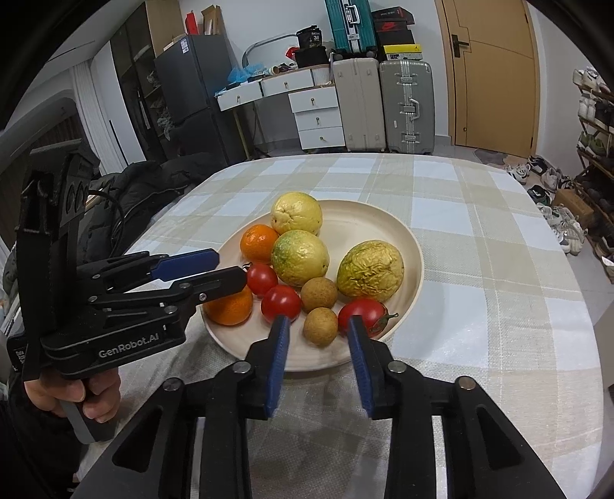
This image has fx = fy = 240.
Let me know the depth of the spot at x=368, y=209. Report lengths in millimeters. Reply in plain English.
It's roughly 240mm from the lens.
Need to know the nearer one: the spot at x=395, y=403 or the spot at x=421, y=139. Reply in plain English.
The spot at x=395, y=403, by the look of it.
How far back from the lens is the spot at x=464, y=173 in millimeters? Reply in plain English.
Looks like 328mm.
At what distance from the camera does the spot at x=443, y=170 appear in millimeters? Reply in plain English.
I'd estimate 342mm.
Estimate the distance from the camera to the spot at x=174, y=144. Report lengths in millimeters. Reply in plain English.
That's 1919mm.
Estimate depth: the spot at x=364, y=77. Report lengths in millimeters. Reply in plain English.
Its depth is about 1143mm.
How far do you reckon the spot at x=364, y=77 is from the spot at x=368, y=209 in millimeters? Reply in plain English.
Roughly 1491mm in a straight line.
